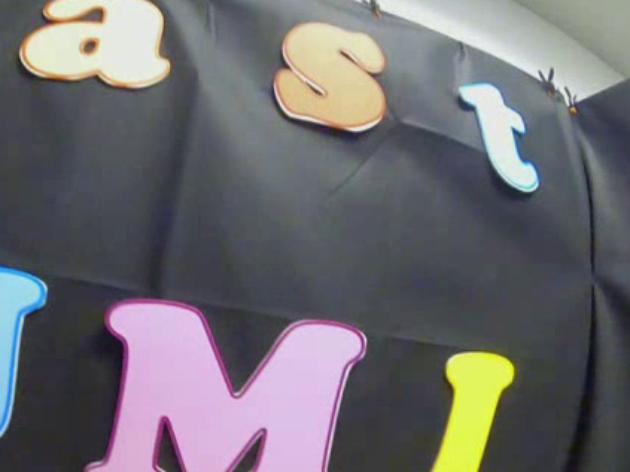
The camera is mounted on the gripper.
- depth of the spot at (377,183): 78.9 centimeters
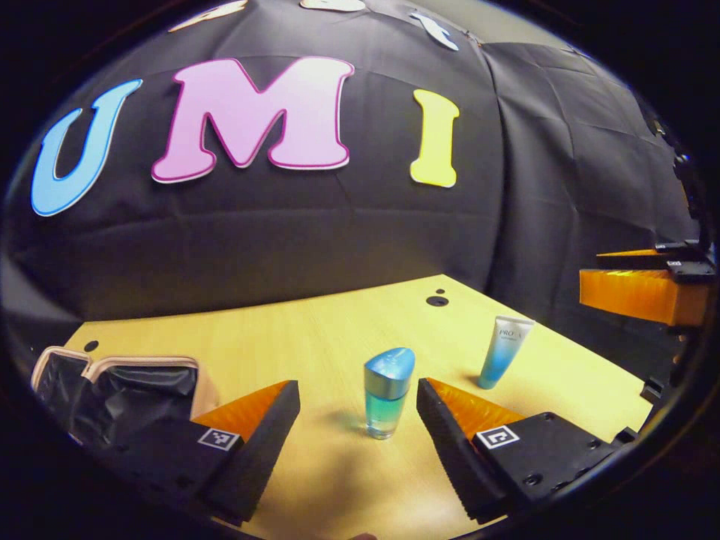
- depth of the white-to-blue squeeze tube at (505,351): 24.0 centimeters
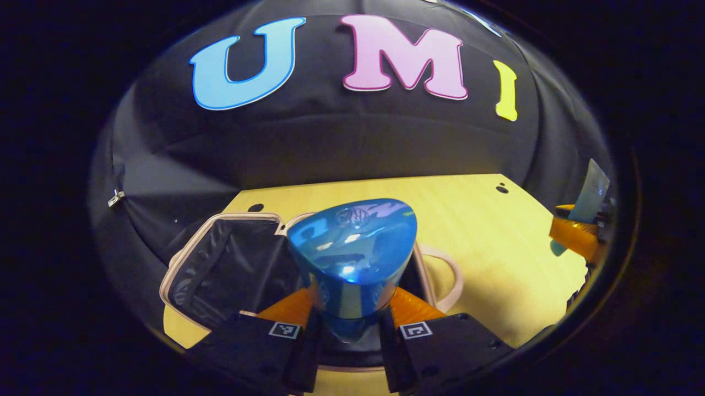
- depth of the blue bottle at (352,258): 6.2 centimeters
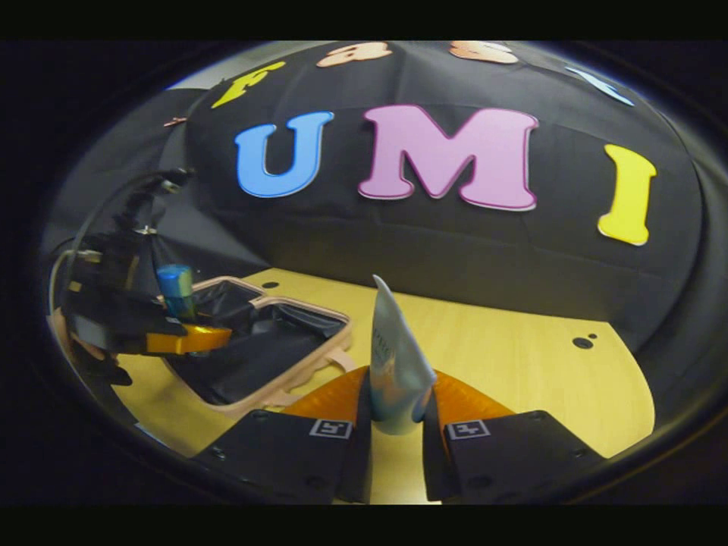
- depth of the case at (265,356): 32.8 centimeters
